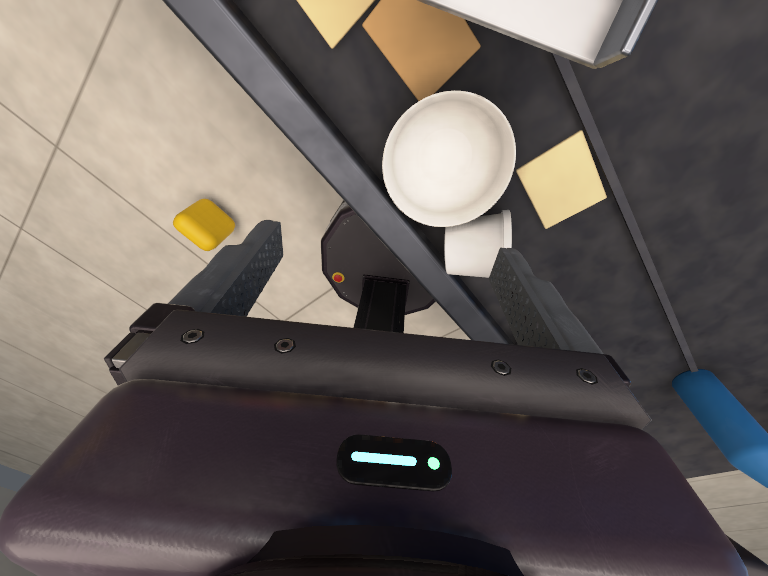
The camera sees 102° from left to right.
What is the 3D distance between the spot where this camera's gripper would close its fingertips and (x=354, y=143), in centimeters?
29.2

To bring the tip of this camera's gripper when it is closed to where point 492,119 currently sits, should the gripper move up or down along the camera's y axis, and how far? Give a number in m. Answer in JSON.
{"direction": "up", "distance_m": 0.167}

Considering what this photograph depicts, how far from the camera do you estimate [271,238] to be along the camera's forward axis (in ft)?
0.47

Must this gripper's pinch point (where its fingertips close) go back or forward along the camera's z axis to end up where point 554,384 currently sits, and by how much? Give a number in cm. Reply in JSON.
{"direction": "back", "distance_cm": 9.2}

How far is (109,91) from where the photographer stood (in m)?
1.13

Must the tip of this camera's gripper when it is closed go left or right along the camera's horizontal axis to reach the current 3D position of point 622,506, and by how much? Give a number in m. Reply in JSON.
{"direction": "right", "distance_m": 0.036}

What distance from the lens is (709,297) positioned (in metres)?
0.49

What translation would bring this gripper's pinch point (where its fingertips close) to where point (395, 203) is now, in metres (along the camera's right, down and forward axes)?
(0.012, -0.087, 0.227)

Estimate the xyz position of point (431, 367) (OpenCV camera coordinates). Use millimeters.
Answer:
(11, 18, 71)

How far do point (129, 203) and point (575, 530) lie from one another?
1.84 metres

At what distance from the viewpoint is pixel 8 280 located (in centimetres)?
177.6

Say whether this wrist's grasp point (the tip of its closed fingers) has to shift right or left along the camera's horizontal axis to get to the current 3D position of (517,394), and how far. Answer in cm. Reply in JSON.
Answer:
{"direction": "right", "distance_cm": 2.6}

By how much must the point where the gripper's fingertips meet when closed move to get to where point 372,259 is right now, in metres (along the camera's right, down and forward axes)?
(-0.045, -0.086, 0.989)

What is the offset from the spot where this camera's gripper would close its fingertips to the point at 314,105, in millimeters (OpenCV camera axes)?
(-83, -191, 194)

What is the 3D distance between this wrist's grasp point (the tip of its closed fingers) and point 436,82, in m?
0.29

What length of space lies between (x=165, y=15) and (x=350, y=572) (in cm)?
147.6

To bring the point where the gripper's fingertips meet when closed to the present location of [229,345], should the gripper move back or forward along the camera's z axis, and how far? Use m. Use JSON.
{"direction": "back", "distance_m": 0.093}

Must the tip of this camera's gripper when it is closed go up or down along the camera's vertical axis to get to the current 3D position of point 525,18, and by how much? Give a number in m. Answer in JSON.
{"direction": "up", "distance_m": 0.181}

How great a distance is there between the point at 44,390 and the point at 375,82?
3.62 metres

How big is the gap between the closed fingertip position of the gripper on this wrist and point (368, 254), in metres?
0.98
